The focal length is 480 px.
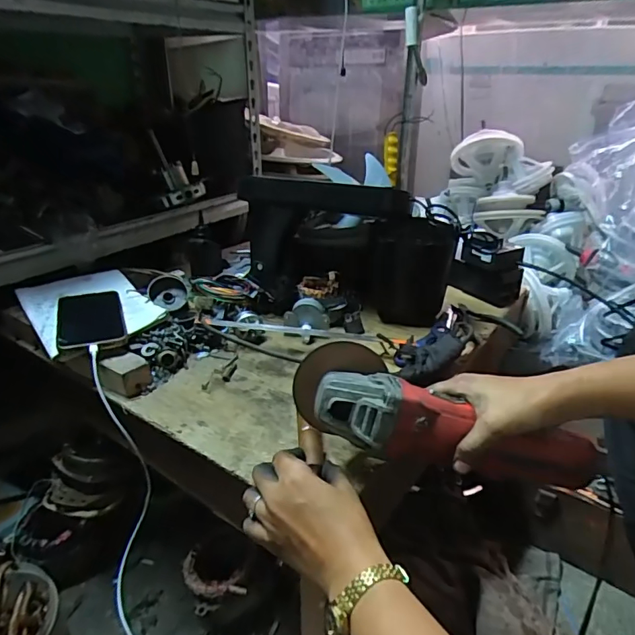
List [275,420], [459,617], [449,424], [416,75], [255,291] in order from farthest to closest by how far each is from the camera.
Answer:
[416,75] > [255,291] > [459,617] > [275,420] > [449,424]

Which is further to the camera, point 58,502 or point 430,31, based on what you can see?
point 430,31

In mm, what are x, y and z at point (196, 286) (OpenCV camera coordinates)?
(-194, -50, 763)

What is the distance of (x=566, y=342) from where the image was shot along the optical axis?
34.84 inches

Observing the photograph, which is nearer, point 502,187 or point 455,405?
point 455,405

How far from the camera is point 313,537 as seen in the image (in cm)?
36.2

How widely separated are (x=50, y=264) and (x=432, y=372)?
0.627 meters

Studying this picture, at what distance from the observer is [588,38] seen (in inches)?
50.38

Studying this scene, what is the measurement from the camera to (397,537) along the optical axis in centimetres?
71.0

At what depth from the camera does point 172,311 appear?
2.305ft

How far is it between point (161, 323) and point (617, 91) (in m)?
1.291

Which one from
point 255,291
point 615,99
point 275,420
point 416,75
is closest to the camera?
point 275,420

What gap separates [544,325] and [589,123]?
2.348ft

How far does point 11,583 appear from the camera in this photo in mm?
537

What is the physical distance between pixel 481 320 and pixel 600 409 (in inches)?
14.80

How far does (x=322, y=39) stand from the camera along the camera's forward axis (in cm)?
137.1

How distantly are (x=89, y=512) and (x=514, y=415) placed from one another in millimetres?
596

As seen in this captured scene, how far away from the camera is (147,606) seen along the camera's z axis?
0.685m

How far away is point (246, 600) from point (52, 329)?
1.428 feet

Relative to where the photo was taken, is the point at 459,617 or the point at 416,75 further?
the point at 416,75

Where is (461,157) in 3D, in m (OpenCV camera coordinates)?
(0.362, -0.403, 1.199)

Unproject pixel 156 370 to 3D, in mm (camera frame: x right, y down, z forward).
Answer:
(-205, 67, 608)

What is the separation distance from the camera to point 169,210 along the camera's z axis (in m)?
0.948
